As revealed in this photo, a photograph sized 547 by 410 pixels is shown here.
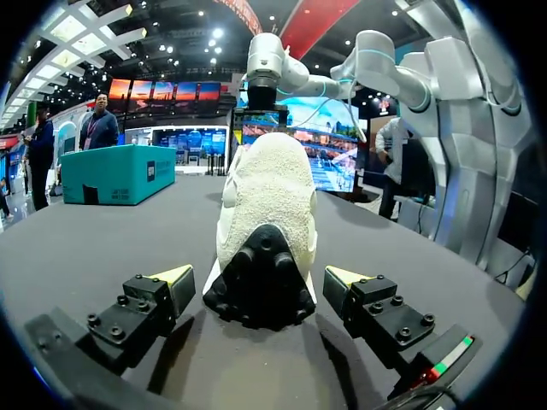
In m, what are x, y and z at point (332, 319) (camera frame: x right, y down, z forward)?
(0.050, 0.090, 0.113)

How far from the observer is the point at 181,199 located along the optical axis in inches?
16.96

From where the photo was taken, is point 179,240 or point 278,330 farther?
point 179,240

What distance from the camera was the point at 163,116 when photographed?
432.9 centimetres

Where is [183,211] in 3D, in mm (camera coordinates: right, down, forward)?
(-172, 14, 341)

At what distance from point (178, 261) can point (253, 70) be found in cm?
44.6

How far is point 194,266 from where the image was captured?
0.172 metres

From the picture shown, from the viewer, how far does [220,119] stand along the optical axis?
4868 mm

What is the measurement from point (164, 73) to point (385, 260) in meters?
6.541

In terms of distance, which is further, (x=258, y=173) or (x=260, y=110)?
(x=260, y=110)

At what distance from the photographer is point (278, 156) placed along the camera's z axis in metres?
0.105

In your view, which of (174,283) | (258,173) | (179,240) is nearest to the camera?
(174,283)

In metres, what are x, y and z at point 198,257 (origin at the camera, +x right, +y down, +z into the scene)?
(-0.079, 0.060, 0.190)

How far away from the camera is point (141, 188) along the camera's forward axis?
1.189ft

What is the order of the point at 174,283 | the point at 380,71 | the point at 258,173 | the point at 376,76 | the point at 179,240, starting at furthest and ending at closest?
1. the point at 376,76
2. the point at 380,71
3. the point at 179,240
4. the point at 258,173
5. the point at 174,283

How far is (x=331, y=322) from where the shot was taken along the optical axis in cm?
11.1

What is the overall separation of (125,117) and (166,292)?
6477mm

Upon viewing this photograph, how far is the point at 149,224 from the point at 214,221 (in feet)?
0.383

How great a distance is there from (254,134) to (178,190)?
30.3 cm

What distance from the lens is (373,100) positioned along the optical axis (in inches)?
166.80

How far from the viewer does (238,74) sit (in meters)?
4.563

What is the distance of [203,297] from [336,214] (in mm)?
357

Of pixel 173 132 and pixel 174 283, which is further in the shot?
pixel 173 132
